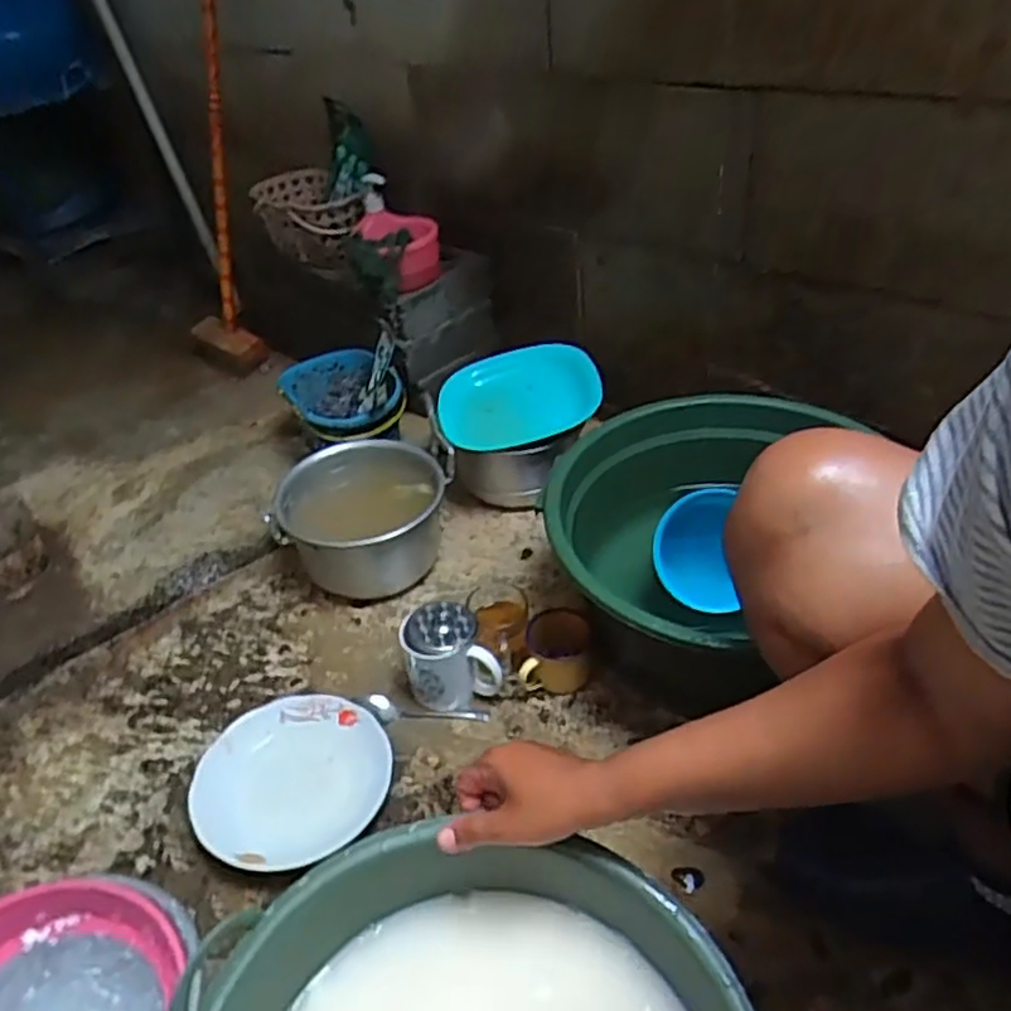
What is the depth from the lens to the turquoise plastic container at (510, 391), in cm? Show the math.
Edges: (437, 421), (599, 373)
Real size across the line of sight: about 24.8 cm
Apparent size = sqrt((599 - 437)^2 + (421 - 373)^2) = 169 px
Focal length: about 790 px
Depth = focal length * real size / apparent size = 790 * 24.8 / 169 = 115.9 cm
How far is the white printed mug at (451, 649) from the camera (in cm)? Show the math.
Edges: (449, 600), (449, 712)
Real size across the line of sight: about 12.7 cm
Apparent size = 712 - 600 = 112 px
Depth = focal length * real size / apparent size = 790 * 12.7 / 112 = 89.6 cm
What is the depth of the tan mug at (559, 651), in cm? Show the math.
Edges: (555, 607), (555, 695)
Real size across the line of sight: about 10.0 cm
Apparent size = 695 - 607 = 88 px
Depth = focal length * real size / apparent size = 790 * 10.0 / 88 = 89.8 cm
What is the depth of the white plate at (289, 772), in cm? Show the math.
Edges: (189, 784), (390, 783)
Real size across the line of sight: about 20.5 cm
Apparent size = sqrt((390 - 189)^2 + (784 - 783)^2) = 201 px
Depth = focal length * real size / apparent size = 790 * 20.5 / 201 = 80.6 cm
